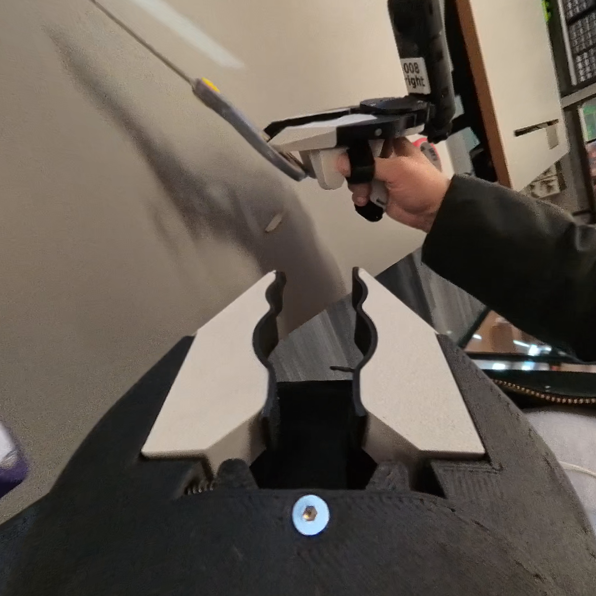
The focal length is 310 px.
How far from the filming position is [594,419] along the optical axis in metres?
0.21

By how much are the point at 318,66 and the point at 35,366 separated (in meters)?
0.48

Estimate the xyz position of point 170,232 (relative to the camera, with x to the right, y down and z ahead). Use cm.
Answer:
(-11.4, -6.0, 29.1)

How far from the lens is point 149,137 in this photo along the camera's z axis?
28.8cm

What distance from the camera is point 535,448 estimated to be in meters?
0.06

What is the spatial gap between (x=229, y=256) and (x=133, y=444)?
269 millimetres

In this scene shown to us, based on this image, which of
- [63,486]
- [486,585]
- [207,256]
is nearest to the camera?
[486,585]

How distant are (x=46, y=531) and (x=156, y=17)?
404 mm

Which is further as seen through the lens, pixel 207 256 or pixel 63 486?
pixel 207 256

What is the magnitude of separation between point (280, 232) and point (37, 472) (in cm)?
29.0

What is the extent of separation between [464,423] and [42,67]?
35.3 cm

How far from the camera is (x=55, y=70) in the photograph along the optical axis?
0.25 m

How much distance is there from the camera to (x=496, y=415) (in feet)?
0.22

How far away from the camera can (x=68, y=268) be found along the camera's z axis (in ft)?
0.79

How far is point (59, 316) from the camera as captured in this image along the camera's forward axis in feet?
0.77

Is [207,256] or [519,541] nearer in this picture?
[519,541]

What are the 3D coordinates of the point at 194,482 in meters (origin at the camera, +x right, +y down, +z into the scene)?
(-0.020, 0.037, 0.063)

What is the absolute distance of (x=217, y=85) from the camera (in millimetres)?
336

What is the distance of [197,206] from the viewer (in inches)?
12.13

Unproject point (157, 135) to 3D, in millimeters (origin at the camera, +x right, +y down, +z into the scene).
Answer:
(-126, -149, 293)

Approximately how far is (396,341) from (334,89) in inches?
19.31

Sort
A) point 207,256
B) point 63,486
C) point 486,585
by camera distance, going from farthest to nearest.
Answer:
point 207,256 > point 63,486 > point 486,585
